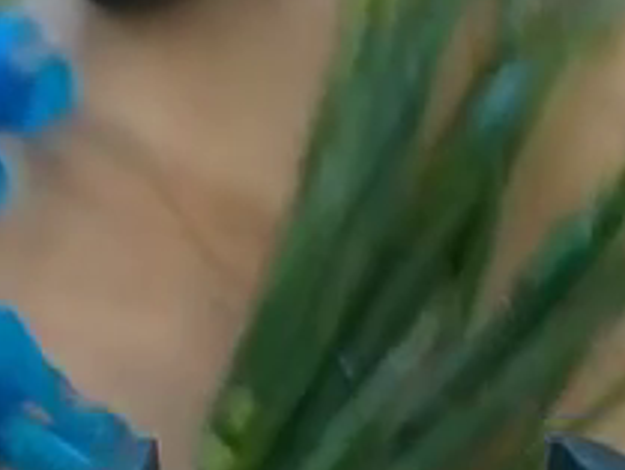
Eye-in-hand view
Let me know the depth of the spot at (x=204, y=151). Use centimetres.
Roughly 15.2 cm.
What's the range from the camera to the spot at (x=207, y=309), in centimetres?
Roughly 13.9 cm.
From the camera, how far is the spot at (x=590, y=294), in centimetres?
Roughly 12.2 cm.
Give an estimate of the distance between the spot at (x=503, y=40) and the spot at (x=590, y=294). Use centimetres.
Roughly 3.9 cm.
